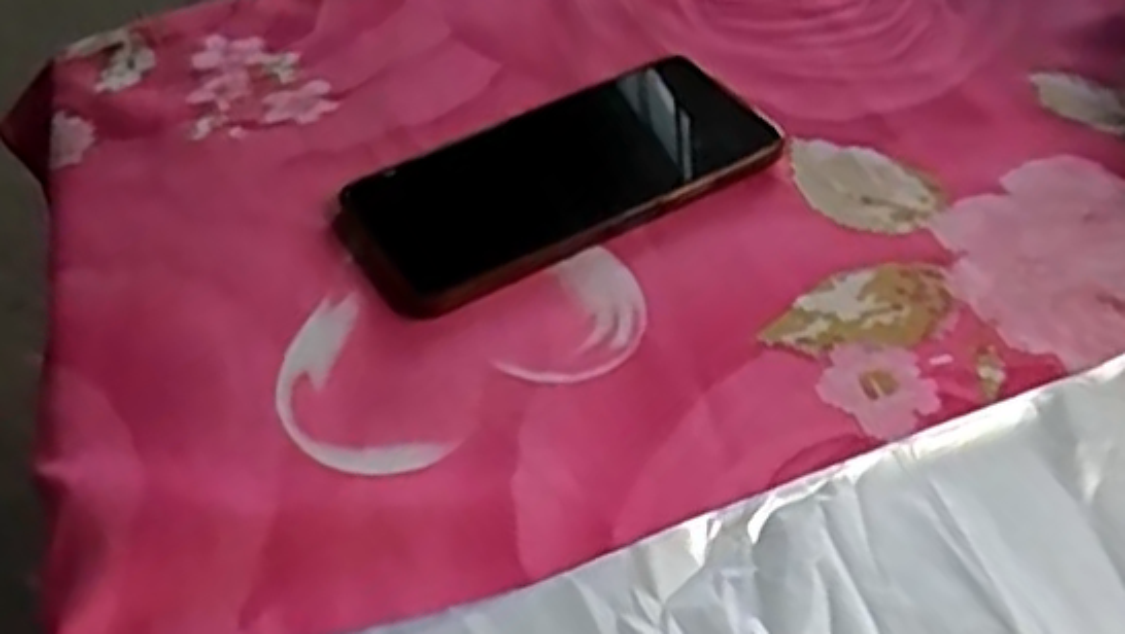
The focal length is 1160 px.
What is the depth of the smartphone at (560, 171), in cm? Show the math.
Edge pixels: (358, 266), (737, 95)
True span parallel to the image plane ≈ 16.4 cm
Apparent span = √((737 - 358)² + (266 - 95)²) = 416 px
Distance from the camera = focal length × true span / apparent span = 1160 × 16.4 / 416 = 45.7 cm
